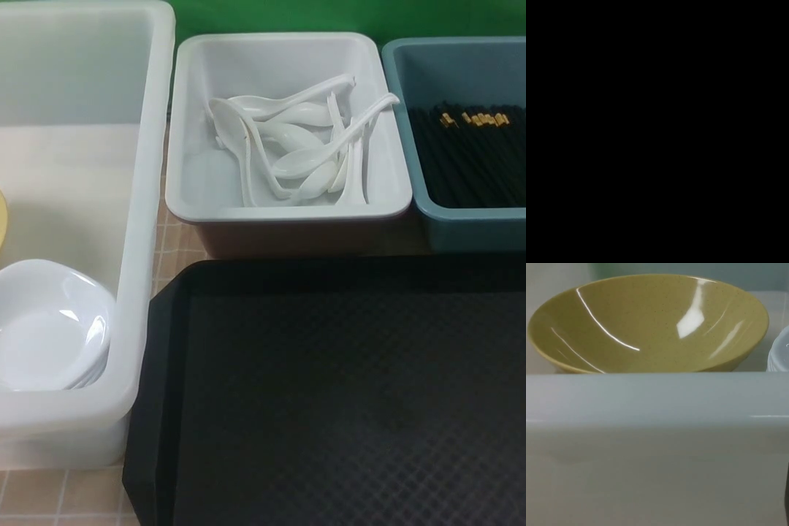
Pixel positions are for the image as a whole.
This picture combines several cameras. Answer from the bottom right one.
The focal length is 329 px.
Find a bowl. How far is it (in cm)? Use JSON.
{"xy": [648, 325], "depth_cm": 40.6}
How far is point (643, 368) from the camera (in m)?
0.374
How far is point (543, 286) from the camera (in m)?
0.369
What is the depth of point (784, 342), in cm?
25.1
